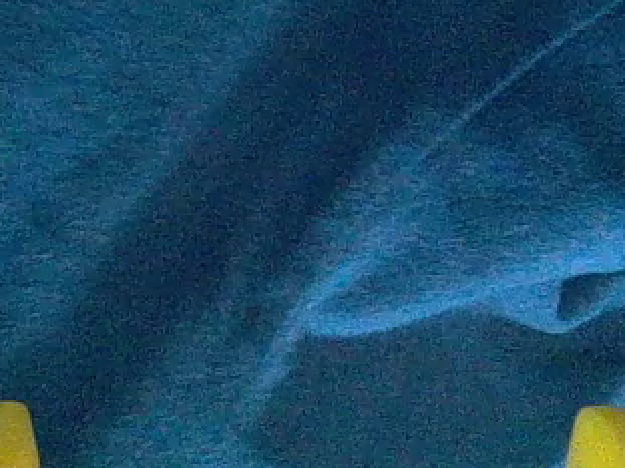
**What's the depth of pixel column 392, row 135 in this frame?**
133mm

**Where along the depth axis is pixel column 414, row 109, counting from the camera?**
133mm

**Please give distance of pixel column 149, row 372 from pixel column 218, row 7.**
60mm

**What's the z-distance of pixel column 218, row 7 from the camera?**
121mm

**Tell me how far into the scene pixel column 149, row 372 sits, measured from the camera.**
129mm

